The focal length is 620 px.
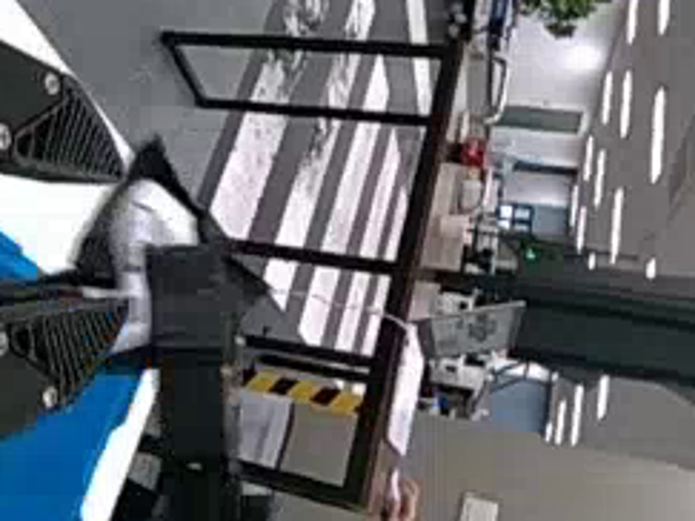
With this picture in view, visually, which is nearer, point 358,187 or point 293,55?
point 293,55

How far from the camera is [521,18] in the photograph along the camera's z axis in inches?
340.19

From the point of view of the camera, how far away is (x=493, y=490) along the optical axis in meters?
2.363

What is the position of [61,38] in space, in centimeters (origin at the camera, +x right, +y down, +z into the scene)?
(-73.1, -56.8, 153.1)

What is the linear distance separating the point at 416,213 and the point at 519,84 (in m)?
8.310

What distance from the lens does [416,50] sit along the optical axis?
67.87 inches

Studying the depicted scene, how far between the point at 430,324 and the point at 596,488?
4.278 feet

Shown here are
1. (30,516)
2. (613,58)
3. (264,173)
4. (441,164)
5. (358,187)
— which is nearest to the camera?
(30,516)

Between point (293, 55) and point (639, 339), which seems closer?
point (639, 339)

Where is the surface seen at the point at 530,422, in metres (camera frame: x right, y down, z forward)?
(2.681, 2.373, 9.267)

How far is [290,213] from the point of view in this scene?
10.811 ft

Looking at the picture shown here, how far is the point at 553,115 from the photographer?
9098 mm

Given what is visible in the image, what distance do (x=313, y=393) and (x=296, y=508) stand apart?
0.483m

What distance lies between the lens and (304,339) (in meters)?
3.937

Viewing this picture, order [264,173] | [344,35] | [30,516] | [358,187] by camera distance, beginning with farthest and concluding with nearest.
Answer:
[358,187] > [344,35] > [264,173] > [30,516]

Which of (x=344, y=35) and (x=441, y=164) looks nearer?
(x=441, y=164)

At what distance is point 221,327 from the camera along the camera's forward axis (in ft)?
0.727

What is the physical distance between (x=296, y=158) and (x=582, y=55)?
6.893m

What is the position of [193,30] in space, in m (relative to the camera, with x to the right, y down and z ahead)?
(-0.537, -0.801, 2.101)

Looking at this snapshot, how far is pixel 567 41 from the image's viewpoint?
28.317 ft

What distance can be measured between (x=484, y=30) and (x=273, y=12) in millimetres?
5775

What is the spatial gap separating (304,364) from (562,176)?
7583 mm

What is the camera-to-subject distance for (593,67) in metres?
8.723
